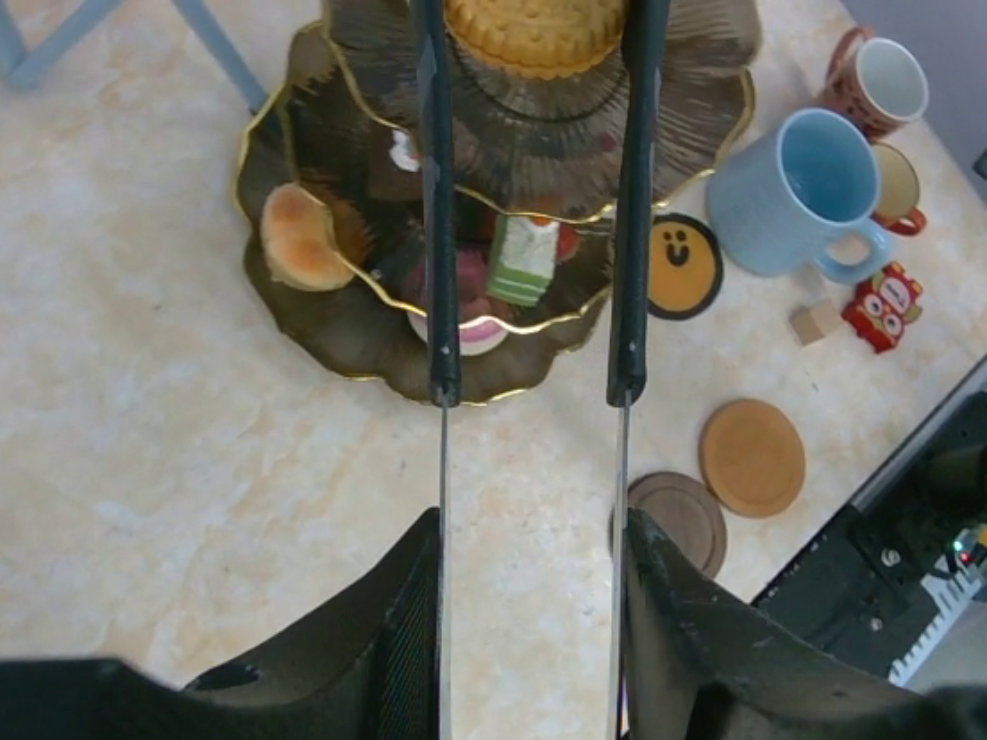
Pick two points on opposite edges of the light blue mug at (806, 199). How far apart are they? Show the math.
True size ≈ 12.1 cm
Edge pixels: (710, 216), (878, 187)
Apparent size = √((878 − 710)² + (216 − 187)²) = 170 px
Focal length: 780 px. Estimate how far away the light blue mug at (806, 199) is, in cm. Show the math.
Distance from the camera = focal length × true size / apparent size = 780 × 12.1 / 170 = 55.5 cm
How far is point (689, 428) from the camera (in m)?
0.573
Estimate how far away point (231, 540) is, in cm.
45.7
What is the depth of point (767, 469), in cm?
58.3
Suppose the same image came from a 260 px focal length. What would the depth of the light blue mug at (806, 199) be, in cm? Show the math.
Distance from the camera = focal length × true size / apparent size = 260 × 12.1 / 170 = 18.5 cm
